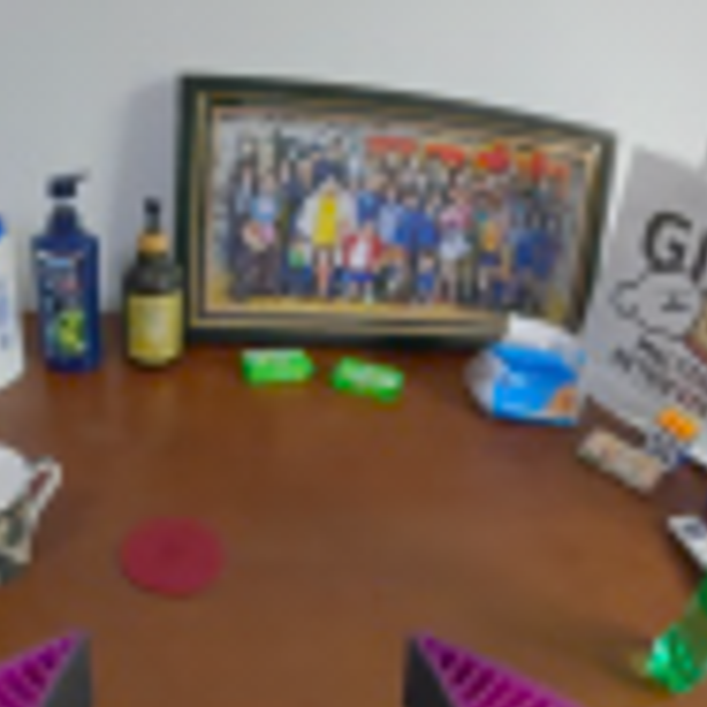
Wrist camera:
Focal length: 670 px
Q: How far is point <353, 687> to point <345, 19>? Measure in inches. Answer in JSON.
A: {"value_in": 30.3}
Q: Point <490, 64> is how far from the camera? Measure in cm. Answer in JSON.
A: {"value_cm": 86.4}
